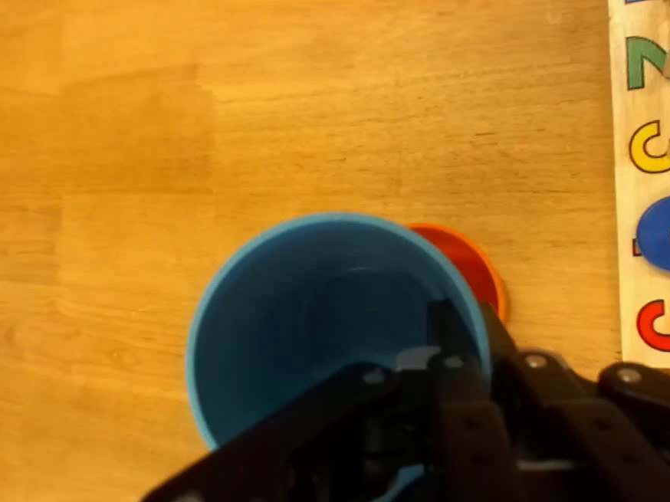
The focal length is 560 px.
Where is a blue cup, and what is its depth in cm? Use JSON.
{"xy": [305, 321], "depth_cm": 20.7}
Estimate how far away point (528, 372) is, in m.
0.125
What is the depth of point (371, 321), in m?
0.212
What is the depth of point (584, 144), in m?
0.308
